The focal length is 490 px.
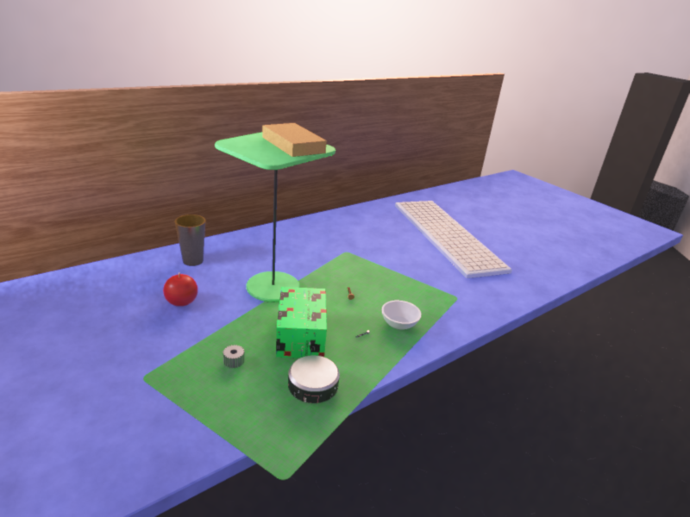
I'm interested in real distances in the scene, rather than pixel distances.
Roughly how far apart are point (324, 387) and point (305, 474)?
0.893 metres

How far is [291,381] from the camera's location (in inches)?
31.48

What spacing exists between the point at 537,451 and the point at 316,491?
0.778 m

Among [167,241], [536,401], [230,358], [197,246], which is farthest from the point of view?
[536,401]

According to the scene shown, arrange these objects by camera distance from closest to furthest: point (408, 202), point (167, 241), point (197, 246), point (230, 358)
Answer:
point (230, 358)
point (197, 246)
point (167, 241)
point (408, 202)

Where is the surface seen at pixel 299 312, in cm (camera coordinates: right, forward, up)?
(-8.3, 90.3, -9.8)

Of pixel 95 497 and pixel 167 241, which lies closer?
pixel 95 497

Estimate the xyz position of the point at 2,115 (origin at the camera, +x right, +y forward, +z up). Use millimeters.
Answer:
(-706, 1017, 296)

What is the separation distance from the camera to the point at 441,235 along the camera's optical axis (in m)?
1.357

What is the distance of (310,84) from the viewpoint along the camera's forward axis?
4.682 feet

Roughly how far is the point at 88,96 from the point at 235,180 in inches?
16.96

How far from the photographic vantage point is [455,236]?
136.1cm

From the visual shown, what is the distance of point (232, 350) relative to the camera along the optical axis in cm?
86.7

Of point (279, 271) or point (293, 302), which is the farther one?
point (279, 271)

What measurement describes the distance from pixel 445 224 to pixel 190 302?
765mm

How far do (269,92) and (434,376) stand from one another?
125.8 cm

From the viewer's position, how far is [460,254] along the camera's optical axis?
1270mm

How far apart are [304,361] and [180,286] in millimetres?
308

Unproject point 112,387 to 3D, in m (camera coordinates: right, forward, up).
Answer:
(-0.374, 0.796, -0.208)

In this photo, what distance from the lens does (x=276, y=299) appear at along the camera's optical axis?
1.038 meters

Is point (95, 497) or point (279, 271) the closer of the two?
point (95, 497)

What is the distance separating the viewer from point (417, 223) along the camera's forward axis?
1.421 metres

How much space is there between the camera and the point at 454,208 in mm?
1583
